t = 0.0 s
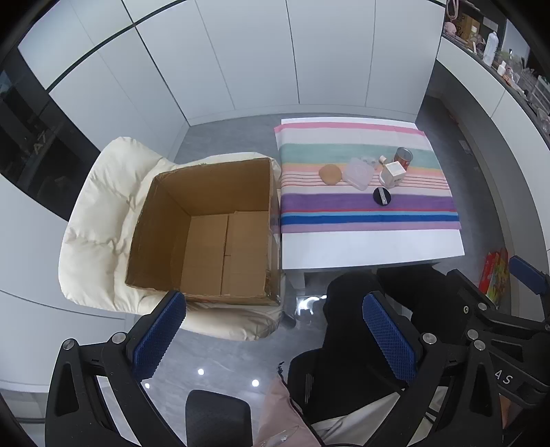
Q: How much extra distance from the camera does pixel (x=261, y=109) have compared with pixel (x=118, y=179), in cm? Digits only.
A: 84.7
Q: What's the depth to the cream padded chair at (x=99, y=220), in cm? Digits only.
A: 44.2
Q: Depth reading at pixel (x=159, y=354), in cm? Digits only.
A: 7.5
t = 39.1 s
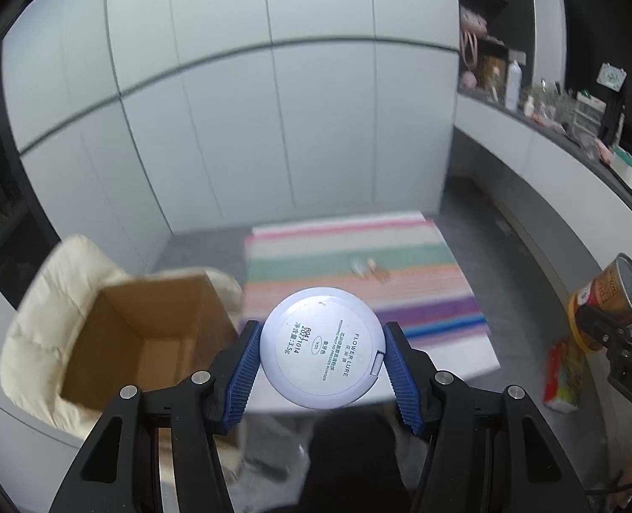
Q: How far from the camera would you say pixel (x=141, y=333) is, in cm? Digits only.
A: 54.7
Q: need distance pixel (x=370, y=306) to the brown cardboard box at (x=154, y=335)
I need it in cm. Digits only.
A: 54.9
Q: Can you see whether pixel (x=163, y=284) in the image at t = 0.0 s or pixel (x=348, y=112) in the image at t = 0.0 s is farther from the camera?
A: pixel (x=348, y=112) in the image at t = 0.0 s
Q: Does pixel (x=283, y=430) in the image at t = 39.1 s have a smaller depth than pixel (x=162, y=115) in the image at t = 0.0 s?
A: yes
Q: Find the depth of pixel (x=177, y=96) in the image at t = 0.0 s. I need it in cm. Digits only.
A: 119.8
